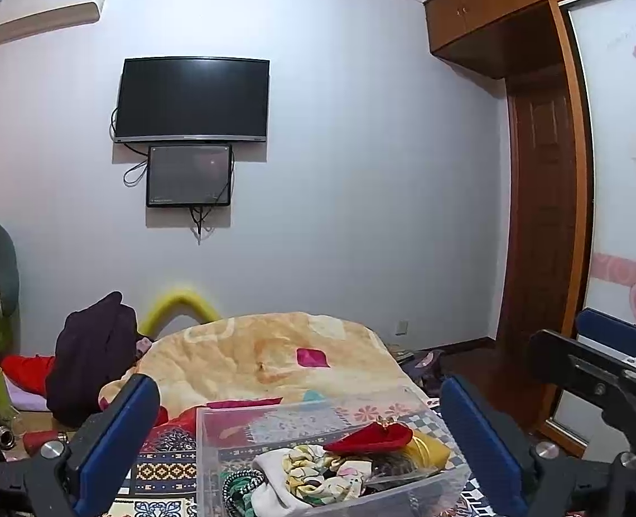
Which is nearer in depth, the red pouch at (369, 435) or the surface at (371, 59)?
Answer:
I'd say the red pouch at (369, 435).
